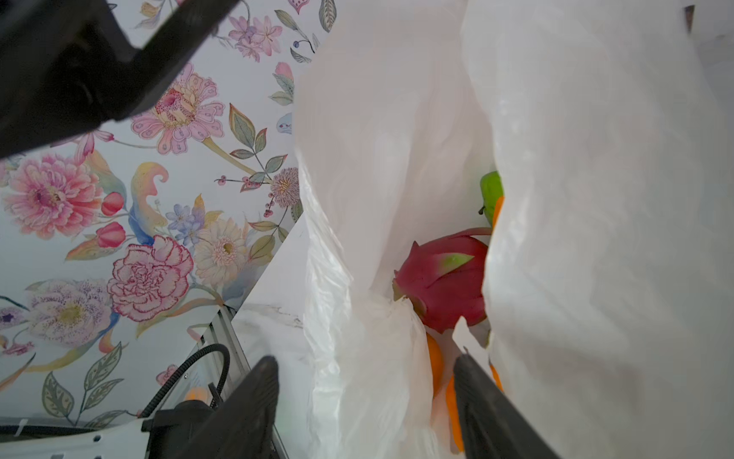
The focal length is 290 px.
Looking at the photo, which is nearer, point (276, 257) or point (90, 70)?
point (90, 70)

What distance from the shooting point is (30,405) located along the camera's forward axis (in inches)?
19.48

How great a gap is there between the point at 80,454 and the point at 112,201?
13.97 inches

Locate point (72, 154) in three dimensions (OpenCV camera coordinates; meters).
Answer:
(-0.454, -0.108, 0.425)

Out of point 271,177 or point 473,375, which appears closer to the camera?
point 473,375

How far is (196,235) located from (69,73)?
0.541m

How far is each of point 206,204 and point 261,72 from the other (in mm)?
271

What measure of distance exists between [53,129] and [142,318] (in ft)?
2.006

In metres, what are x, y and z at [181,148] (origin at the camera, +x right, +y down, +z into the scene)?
(-0.340, -0.140, 0.508)

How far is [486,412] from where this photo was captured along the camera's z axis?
75 millimetres

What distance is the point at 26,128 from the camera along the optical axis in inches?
3.02

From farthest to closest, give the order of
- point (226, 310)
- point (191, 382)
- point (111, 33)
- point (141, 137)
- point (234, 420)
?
point (226, 310)
point (191, 382)
point (141, 137)
point (111, 33)
point (234, 420)

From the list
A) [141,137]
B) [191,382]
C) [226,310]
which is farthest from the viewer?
[226,310]

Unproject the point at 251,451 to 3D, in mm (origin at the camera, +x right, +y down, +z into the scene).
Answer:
(-31, 56, 81)

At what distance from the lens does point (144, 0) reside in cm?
41.6

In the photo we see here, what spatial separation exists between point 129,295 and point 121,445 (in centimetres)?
33.2

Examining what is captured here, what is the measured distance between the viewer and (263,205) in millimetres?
637

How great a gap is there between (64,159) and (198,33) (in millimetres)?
529

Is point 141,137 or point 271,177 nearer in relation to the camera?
point 141,137

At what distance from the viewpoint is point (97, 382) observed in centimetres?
54.5

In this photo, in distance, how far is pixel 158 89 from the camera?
97 mm

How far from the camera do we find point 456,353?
0.304 metres

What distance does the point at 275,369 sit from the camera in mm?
97
